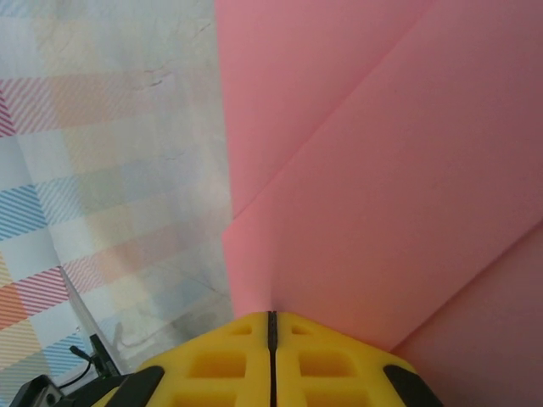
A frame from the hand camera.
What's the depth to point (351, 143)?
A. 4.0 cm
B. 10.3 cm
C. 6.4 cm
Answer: C
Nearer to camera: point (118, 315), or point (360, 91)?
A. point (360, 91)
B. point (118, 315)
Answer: A
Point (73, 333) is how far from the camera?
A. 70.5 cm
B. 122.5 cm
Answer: A
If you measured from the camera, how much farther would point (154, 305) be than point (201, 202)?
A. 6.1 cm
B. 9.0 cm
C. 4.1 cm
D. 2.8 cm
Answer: B
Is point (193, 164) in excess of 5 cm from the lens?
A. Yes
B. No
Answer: A
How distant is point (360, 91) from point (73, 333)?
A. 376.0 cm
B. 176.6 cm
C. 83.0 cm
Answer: C
